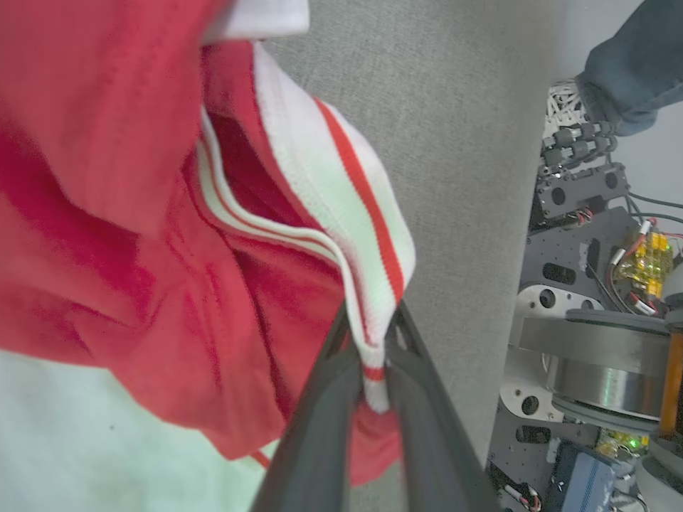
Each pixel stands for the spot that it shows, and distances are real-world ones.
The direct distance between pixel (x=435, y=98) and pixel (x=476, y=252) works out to 9.3 cm.
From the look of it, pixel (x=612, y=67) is 52.9 cm from the camera.
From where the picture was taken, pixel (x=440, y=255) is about 19.6 cm away.
